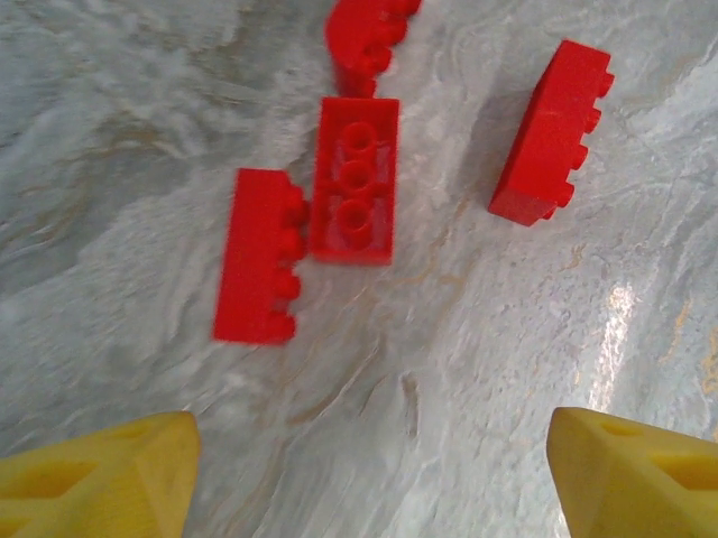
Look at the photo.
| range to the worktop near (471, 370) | 17.5 centimeters |
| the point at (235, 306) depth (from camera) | 15.3 centimeters |
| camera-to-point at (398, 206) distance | 18.9 centimeters |
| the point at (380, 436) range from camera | 17.3 centimeters |
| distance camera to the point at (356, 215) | 16.9 centimeters |
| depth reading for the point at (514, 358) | 17.5 centimeters |
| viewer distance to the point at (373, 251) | 16.8 centimeters |
